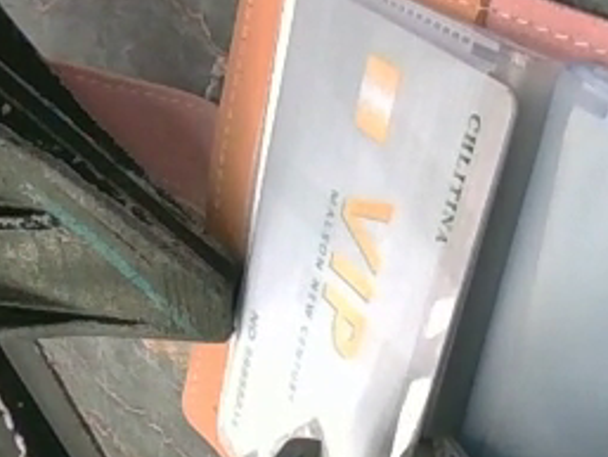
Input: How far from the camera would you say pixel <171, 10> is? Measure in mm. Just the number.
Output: 215
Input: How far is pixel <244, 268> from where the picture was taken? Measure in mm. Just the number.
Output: 184
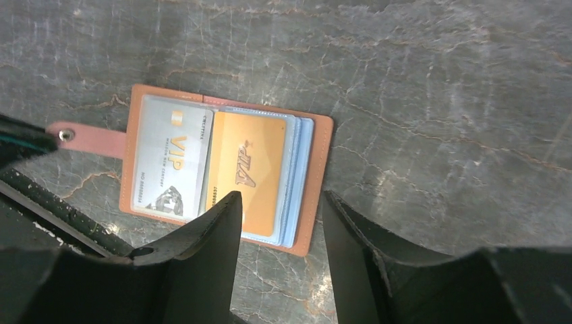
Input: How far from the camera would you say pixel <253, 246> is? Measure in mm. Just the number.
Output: 229
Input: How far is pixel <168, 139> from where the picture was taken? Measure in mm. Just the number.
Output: 231
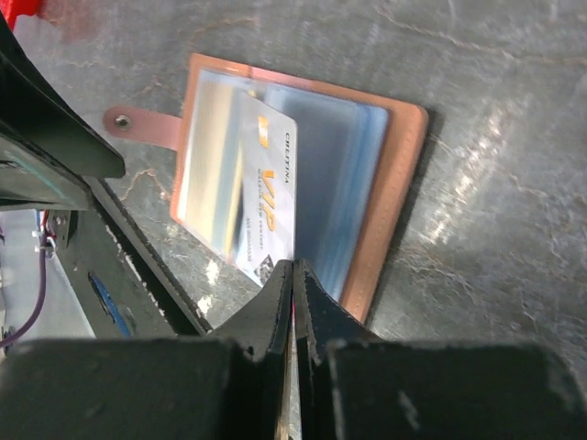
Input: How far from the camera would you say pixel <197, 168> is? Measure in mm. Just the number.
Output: 232
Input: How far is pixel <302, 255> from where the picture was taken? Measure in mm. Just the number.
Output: 172
